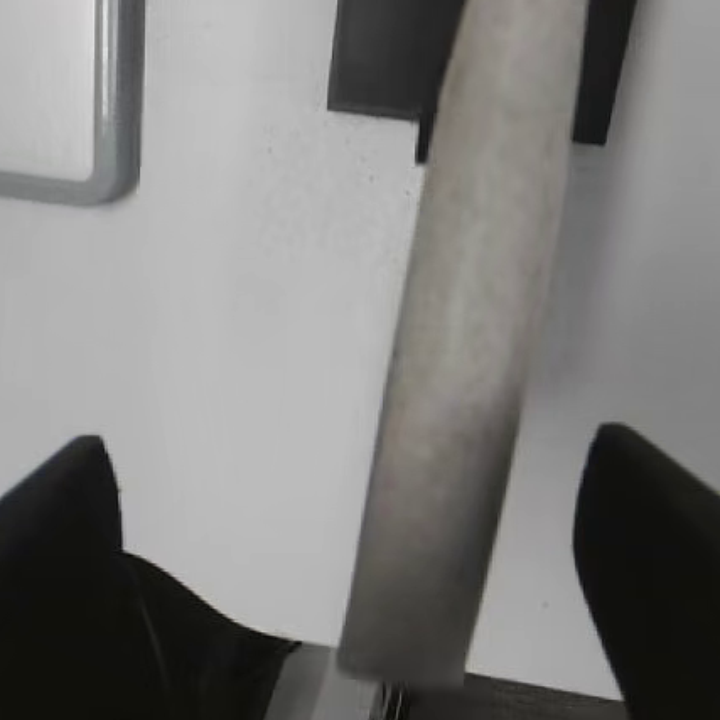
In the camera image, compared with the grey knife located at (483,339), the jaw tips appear lower.
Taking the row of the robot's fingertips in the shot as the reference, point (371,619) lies below it.
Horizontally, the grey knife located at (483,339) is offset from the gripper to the right.
